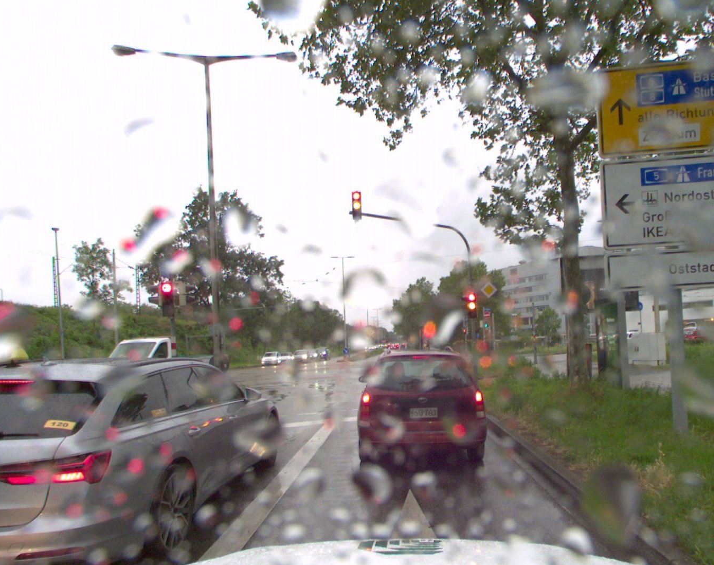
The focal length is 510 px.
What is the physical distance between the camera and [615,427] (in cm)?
668

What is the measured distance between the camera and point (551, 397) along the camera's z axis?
10.2m

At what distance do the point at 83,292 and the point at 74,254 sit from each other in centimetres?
347

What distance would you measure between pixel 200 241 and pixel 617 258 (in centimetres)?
6133

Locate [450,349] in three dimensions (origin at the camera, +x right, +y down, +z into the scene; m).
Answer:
(1.16, 0.80, 6.09)

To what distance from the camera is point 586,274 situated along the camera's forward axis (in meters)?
6.85

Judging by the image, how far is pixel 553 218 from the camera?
6968 mm

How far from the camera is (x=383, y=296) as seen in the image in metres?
6.28

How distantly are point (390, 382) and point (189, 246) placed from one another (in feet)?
214

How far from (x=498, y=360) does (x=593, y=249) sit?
51.3 feet

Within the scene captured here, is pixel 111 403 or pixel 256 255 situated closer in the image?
pixel 111 403

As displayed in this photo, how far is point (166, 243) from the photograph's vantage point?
207 feet

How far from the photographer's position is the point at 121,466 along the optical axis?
3.23 metres

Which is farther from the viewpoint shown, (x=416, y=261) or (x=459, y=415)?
(x=416, y=261)

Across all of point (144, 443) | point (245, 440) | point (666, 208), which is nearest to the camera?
point (144, 443)

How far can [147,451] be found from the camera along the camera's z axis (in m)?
3.37

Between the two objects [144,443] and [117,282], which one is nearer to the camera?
[144,443]

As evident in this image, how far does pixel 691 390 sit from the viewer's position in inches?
469

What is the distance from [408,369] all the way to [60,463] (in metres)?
3.91

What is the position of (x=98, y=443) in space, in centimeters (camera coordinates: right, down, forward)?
(-155, 97, 313)

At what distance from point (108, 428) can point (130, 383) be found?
1.31 feet

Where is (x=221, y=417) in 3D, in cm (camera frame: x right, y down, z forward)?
(-127, 127, 486)

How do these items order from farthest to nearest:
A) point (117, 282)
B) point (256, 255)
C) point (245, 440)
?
point (256, 255), point (117, 282), point (245, 440)
